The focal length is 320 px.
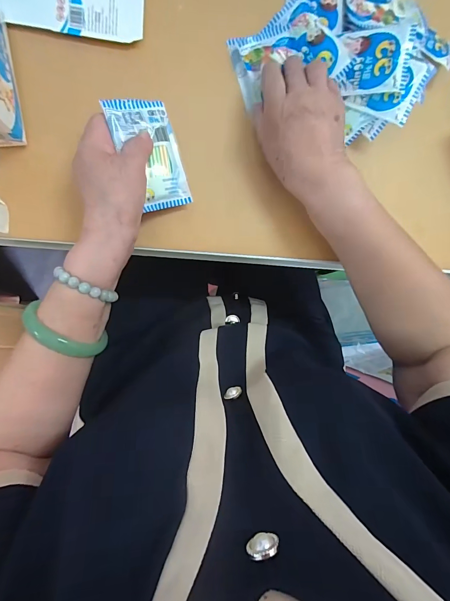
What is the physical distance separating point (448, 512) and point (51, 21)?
0.518 m

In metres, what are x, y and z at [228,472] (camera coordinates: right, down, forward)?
(0.002, 0.112, 0.206)

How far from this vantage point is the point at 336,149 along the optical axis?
1.041 feet

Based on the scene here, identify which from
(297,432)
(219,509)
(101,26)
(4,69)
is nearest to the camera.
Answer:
(219,509)

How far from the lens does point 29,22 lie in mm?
313

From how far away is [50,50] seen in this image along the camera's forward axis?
12.66 inches

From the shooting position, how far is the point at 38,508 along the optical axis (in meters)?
0.208

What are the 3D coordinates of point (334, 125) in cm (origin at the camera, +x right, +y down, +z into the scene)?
(10.7, -17.1, 31.1)

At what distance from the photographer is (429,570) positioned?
154 mm

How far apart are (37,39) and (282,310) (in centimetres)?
42.2

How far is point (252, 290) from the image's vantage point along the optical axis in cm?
50.0

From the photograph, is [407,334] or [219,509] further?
[407,334]

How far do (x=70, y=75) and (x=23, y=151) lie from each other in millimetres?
93

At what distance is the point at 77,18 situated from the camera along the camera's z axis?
325 millimetres

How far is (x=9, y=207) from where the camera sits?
32.1cm

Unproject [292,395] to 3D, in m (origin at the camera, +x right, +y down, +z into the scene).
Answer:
(0.053, 0.074, 0.248)

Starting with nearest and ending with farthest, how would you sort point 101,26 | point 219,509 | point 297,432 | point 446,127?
point 219,509 → point 297,432 → point 101,26 → point 446,127

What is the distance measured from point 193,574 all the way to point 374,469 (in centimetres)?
12.2

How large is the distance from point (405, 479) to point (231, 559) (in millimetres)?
114

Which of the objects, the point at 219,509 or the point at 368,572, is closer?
the point at 368,572

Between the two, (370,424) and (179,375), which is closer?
(370,424)

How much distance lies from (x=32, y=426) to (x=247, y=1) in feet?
1.641

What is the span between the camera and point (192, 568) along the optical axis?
164 mm
